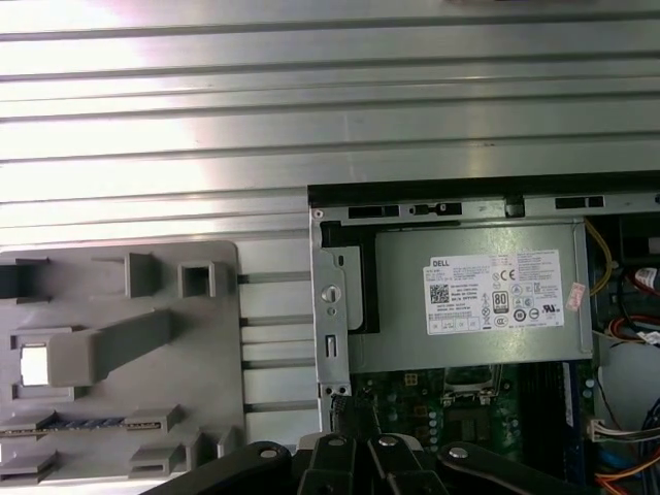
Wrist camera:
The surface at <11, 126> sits 38.0 cm from the camera.
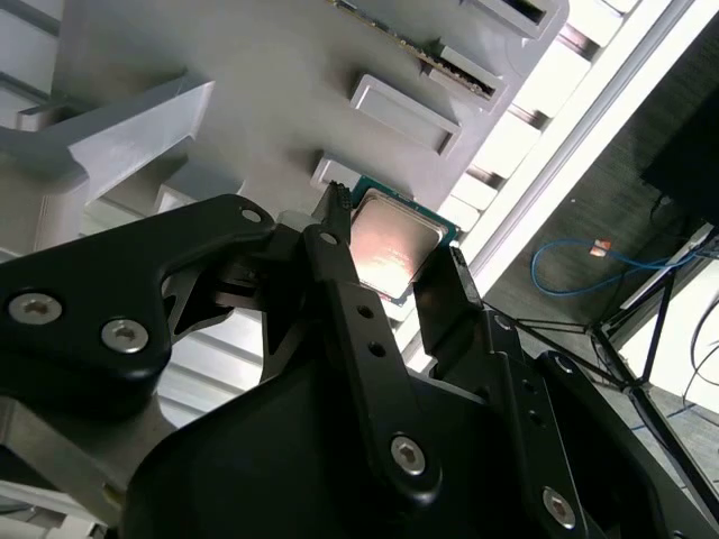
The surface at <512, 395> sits 8.8 cm from the camera.
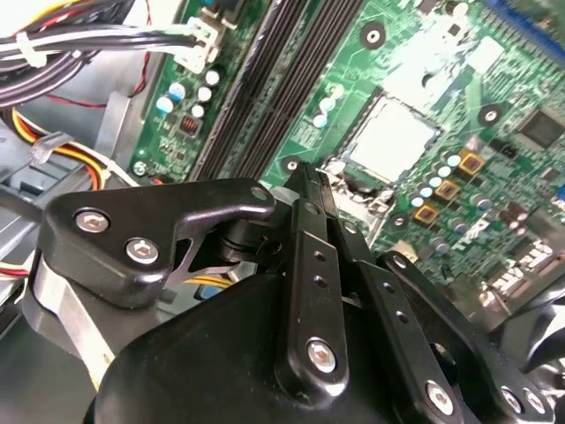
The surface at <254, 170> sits 19.3 cm from the camera.
